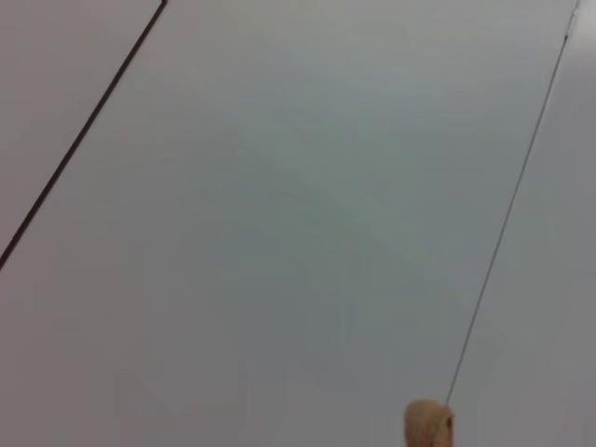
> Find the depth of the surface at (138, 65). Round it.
35 cm
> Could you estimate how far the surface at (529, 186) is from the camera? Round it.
59 cm
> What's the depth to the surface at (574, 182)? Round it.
64 cm
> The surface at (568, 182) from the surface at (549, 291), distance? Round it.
13 cm
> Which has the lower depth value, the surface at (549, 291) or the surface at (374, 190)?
the surface at (374, 190)
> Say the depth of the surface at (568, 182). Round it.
63 cm
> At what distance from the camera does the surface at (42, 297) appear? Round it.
32 cm
